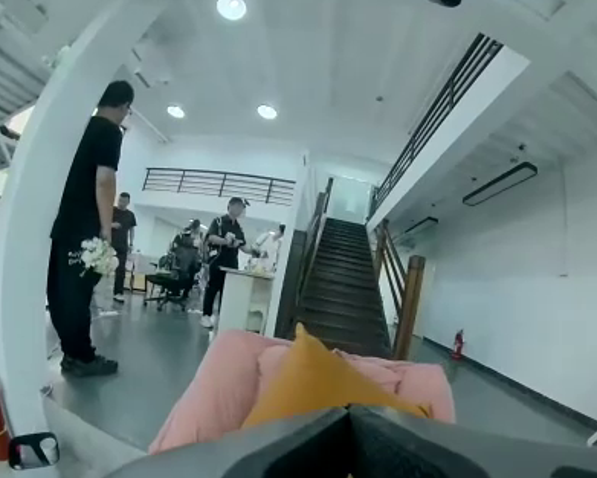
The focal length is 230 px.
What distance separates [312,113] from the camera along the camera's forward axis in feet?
20.008

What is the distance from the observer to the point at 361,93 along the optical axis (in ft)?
16.924

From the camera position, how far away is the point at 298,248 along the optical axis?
2.485 metres

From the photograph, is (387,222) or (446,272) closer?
(446,272)

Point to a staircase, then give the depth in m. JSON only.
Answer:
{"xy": [344, 287], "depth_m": 3.559}

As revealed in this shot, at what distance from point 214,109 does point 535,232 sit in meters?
7.520

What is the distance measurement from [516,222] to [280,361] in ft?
10.875

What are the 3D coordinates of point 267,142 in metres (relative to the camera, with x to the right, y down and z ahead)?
(-0.961, -2.925, 7.157)

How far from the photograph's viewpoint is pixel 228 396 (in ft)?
1.424

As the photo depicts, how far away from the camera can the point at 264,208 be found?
673.0cm

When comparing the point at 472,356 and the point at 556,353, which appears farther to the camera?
the point at 472,356

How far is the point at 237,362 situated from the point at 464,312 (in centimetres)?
368.5

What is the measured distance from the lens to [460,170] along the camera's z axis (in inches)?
103.98

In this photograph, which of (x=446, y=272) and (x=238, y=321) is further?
(x=446, y=272)

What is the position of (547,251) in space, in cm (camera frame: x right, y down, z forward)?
(260.9, -3.9, 163.7)

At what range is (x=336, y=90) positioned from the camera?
5277 mm

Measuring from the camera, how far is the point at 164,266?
10.720 ft

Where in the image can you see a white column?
(31, 304)

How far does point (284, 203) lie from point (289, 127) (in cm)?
225.7
